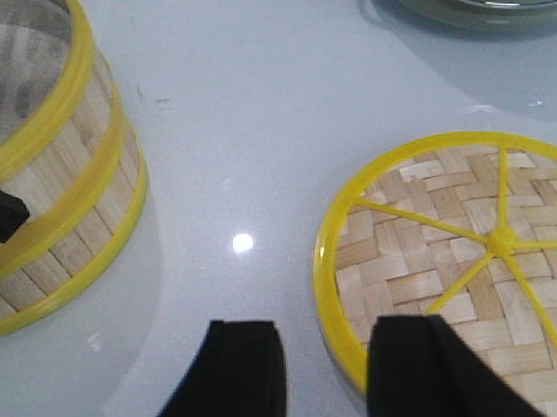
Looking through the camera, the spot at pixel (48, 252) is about 36.0 cm away.
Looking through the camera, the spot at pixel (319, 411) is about 34.5 cm away.
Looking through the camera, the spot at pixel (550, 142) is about 44.0 cm away.
